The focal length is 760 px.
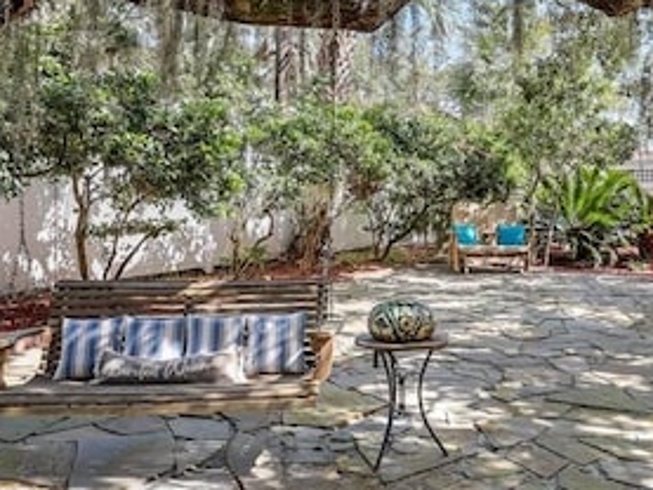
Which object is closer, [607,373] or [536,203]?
[607,373]

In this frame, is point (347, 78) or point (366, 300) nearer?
point (366, 300)

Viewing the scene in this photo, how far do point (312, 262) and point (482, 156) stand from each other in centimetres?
257

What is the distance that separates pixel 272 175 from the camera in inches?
286

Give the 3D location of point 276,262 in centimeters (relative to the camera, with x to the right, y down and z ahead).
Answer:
(-58, 20, 954)

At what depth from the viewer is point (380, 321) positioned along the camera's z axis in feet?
10.8

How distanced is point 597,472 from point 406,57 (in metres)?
2.93

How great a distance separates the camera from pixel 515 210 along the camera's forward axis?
10733 mm

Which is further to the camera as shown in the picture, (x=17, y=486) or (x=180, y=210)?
(x=180, y=210)

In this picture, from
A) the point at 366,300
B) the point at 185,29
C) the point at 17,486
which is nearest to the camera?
the point at 17,486

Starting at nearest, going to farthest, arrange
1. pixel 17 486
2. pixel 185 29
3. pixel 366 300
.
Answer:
1. pixel 17 486
2. pixel 185 29
3. pixel 366 300

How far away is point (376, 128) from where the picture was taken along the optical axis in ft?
29.1

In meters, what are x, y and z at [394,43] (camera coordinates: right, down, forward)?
(0.43, -1.24, 4.53)

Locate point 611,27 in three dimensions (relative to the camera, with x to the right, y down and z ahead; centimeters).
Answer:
(211, -161, 528)

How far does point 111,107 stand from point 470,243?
221 inches

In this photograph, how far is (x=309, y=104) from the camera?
314 inches

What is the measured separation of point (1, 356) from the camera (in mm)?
3231

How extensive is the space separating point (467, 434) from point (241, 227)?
18.2 ft

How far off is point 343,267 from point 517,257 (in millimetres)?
2180

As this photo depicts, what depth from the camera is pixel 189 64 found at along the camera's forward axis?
4845 millimetres

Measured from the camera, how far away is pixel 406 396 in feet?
13.5

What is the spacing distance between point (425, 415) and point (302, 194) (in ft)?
14.1

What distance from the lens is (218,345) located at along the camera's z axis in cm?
358
